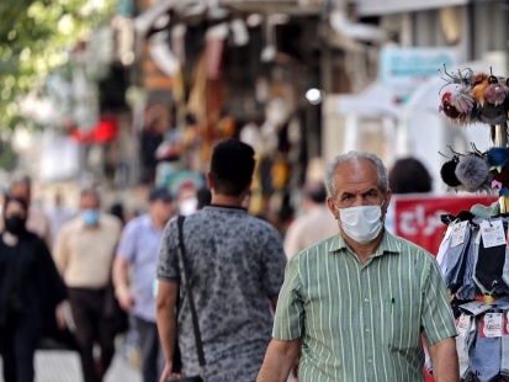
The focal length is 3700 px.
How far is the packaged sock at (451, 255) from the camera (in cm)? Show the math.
Edges: (463, 220), (450, 291)
Physical size: about 28.8 cm
Apparent size = sqrt((463 - 450)^2 + (291 - 220)^2) = 72 px
Distance = focal length * physical size / apparent size = 3700 * 28.8 / 72 = 1480.0 cm
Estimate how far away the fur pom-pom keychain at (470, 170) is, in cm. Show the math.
Edges: (472, 154), (472, 190)
Physical size: about 14.8 cm
Apparent size = 190 - 154 = 36 px
Distance = focal length * physical size / apparent size = 3700 * 14.8 / 36 = 1521.1 cm
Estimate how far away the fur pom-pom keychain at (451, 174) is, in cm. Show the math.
Edges: (452, 156), (455, 187)
Physical size: about 12.7 cm
Apparent size = sqrt((455 - 452)^2 + (187 - 156)^2) = 31 px
Distance = focal length * physical size / apparent size = 3700 * 12.7 / 31 = 1515.8 cm
